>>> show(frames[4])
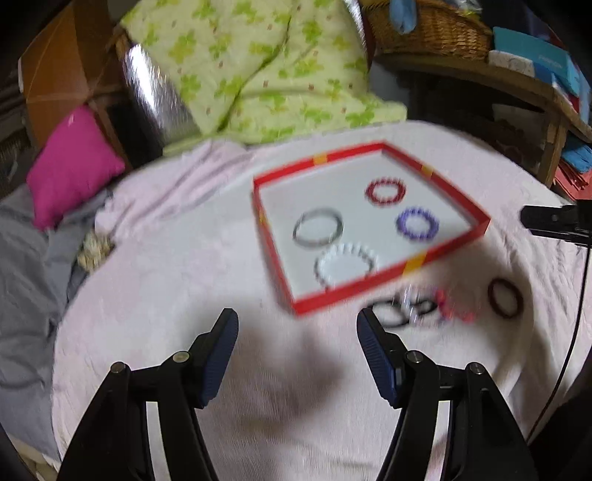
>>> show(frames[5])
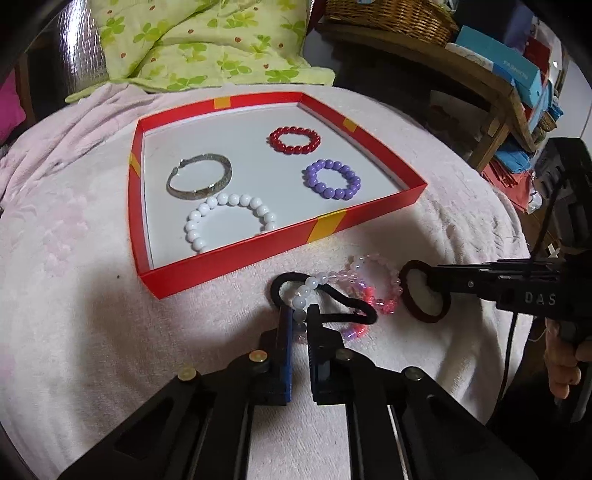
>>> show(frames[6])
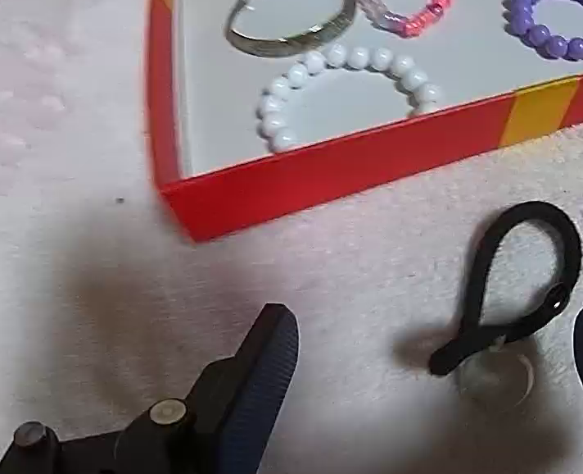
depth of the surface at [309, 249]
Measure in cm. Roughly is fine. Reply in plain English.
I'd estimate 16 cm.

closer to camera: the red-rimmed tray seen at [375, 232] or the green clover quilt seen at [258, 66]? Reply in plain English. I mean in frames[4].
The red-rimmed tray, by the look of it.

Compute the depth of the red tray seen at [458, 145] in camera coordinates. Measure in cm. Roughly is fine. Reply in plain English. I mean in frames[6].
Maybe 16 cm.

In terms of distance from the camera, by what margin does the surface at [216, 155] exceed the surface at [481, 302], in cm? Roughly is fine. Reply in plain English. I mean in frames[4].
Roughly 32 cm farther from the camera.

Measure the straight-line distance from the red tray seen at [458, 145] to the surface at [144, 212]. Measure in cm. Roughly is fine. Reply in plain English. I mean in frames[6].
Close to 12 cm.

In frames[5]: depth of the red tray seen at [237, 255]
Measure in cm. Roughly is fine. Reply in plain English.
I'd say 13 cm.

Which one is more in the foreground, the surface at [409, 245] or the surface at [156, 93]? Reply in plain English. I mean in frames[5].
The nearer one is the surface at [409, 245].

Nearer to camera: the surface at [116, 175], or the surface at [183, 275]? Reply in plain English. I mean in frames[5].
Looks like the surface at [183, 275].

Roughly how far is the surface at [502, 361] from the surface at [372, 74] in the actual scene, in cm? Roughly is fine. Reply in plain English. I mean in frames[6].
My estimate is 12 cm.

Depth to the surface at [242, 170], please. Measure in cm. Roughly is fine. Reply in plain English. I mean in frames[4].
Around 51 cm.

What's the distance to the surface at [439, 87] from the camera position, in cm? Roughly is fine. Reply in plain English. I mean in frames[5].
It's roughly 57 cm from the lens.

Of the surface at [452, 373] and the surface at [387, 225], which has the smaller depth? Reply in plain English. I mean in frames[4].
The closer one is the surface at [452, 373].

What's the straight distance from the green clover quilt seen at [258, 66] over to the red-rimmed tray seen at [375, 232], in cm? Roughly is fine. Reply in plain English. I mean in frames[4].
I get 79 cm.

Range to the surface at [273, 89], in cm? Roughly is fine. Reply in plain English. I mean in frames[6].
Maybe 19 cm.

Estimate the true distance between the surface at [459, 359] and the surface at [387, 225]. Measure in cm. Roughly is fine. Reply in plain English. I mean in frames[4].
The distance is about 18 cm.

